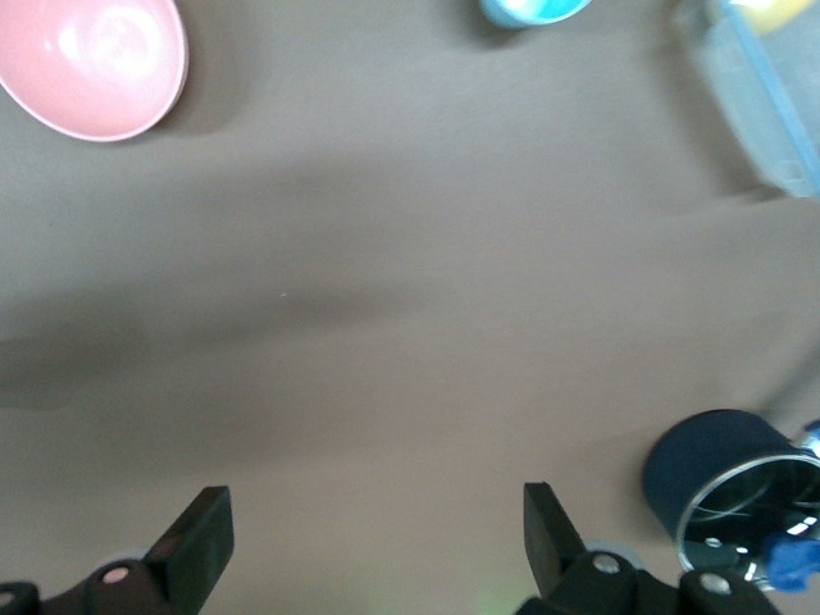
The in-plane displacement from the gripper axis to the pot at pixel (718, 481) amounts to 297 mm to the right and 133 mm down.
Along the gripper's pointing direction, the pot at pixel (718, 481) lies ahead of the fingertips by 277 mm.
